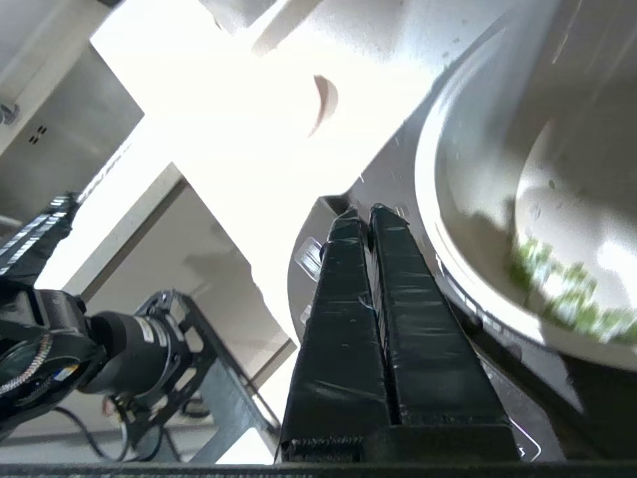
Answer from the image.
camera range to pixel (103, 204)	719 mm
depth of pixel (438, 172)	281 mm
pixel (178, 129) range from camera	687 mm
